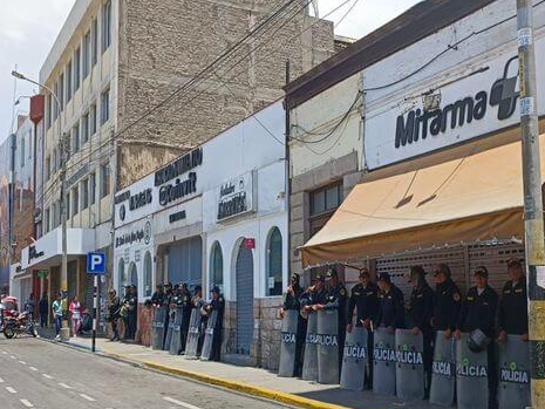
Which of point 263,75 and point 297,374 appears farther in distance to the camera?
point 263,75

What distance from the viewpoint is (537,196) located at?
24.9 ft

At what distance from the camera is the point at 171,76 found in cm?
3437

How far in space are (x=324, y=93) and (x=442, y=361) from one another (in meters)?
7.86

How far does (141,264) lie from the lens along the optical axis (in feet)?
94.7

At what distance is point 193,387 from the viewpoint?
14.5 meters

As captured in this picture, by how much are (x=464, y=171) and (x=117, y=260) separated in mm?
23982

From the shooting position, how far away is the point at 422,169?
12.2 m

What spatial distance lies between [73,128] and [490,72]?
35.0 metres

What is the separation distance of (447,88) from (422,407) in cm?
558

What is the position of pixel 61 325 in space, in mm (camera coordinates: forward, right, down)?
(31885, -9401, 5400)

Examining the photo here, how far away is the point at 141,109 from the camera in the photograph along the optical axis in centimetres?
3346

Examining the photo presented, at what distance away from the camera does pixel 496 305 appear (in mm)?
10074

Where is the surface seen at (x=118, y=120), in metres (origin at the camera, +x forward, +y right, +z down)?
(32.93, -7.03, -3.87)

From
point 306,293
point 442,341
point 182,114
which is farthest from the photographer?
point 182,114

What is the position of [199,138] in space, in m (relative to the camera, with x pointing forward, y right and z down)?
(33.84, -3.44, -3.11)

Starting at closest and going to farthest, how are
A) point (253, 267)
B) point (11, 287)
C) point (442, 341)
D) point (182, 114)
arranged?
point (442, 341)
point (253, 267)
point (182, 114)
point (11, 287)

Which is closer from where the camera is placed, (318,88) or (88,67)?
(318,88)

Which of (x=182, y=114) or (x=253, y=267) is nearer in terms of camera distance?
(x=253, y=267)

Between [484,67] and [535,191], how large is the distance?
4.57 m

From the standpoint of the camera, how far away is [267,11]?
37.0 metres

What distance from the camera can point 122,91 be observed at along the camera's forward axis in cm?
3315

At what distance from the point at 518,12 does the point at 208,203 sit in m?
15.3
